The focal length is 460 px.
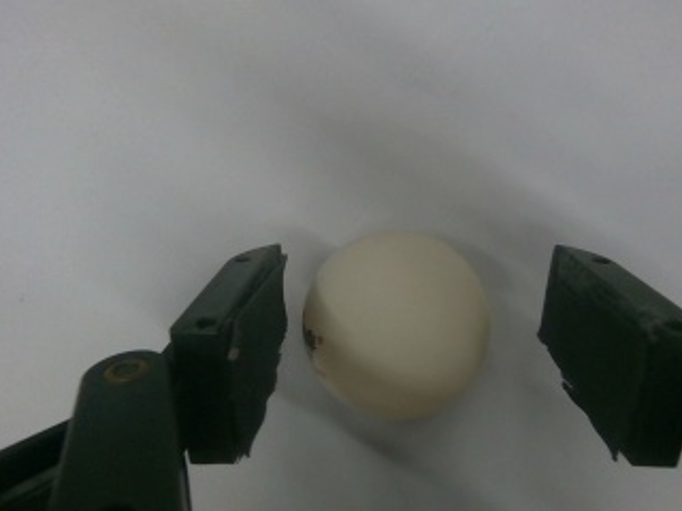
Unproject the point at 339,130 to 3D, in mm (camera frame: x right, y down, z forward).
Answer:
(0, -34, 126)

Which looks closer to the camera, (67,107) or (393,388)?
(393,388)

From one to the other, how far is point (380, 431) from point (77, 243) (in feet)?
0.294

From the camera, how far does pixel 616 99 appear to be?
131 mm

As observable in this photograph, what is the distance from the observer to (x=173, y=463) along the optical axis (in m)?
0.050

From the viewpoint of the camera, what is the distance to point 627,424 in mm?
67

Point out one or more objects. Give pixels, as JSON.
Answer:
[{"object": "cream ball", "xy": [397, 322]}]

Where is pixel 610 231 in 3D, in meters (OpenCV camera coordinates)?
(0.076, -0.007, 0.126)

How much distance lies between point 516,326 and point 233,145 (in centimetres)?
9.0

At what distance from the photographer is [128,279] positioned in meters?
0.119

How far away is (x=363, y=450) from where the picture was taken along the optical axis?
11.6 centimetres

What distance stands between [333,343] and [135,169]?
0.234 feet

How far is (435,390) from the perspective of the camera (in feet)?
0.311

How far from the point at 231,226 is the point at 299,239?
0.70 inches

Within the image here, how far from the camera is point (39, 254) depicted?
0.119m

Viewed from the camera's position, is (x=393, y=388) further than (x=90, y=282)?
No

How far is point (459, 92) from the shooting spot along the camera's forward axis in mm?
129

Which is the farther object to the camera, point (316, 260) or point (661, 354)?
point (316, 260)
